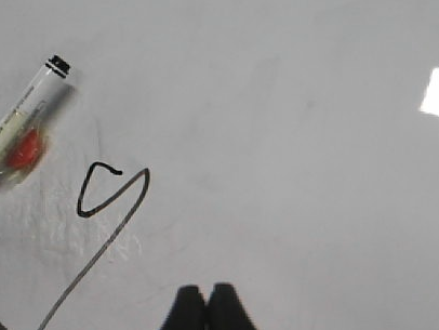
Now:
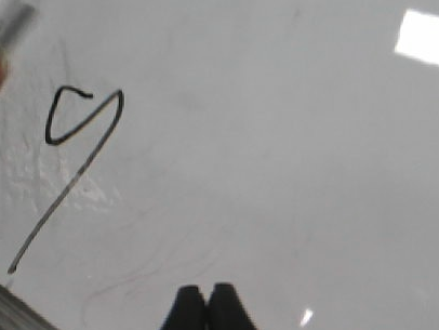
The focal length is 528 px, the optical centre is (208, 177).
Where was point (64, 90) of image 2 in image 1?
[96, 166]
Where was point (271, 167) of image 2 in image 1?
[284, 250]
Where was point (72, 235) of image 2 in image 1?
[96, 304]
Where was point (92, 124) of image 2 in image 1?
[120, 199]
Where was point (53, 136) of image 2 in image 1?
[84, 209]
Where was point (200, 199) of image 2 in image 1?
[216, 277]
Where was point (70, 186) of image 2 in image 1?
[97, 257]
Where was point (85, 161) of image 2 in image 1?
[112, 234]
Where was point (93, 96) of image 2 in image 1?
[122, 173]
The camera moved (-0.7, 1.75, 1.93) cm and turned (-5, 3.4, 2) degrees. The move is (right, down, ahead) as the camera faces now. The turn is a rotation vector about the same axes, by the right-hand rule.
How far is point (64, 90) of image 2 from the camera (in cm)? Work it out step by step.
Same point in image 1: (96, 166)
Lens distortion: small
With the camera's turn undone = (96, 166) rotated by (5, -3.4, -2) degrees = (61, 124)
Disparity in y = 124 - 90 = 34 px
Pixels from centre = 124 - 177 = -53 px
Depth = (focal length · move down - pixels from centre · move ahead) / disparity = (528 · 1.75 - (-53) · 1.93) / 34 = (924 - (-102.29)) / 34 = 1026.29 / 34 = 30.2 cm
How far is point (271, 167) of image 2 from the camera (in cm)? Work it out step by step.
Same point in image 1: (284, 250)
Lens distortion: small
With the camera's turn undone = (284, 250) rotated by (5, -3.4, -2) degrees = (253, 201)
Disparity in y = 201 - 167 = 34 px
Pixels from centre = 201 - 177 = 24 px
Depth = (focal length · move down - pixels from centre · move ahead) / disparity = (528 · 1.75 - 24 · 1.93) / 34 = (924 - 46.32) / 34 = 877.68 / 34 = 25.8 cm
